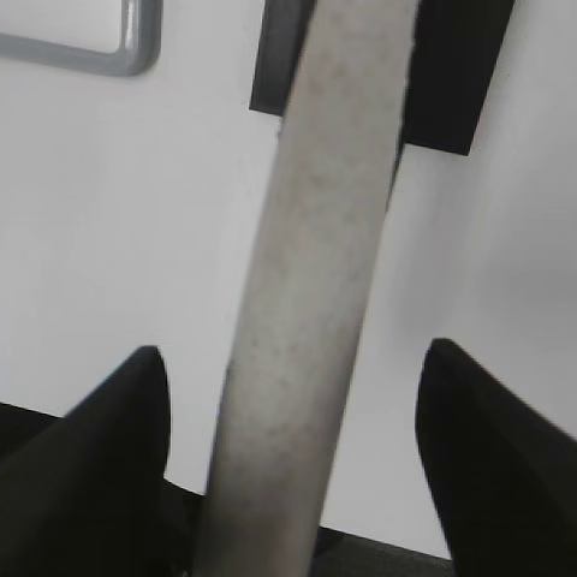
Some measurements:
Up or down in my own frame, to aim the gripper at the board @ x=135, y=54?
Up.
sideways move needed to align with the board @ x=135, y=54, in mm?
52 mm left.
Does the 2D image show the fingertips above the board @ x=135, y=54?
No.
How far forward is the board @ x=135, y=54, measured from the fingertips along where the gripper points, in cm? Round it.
11 cm.
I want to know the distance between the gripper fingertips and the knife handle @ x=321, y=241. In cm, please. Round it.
6 cm.
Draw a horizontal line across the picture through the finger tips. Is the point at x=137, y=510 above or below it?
Below.
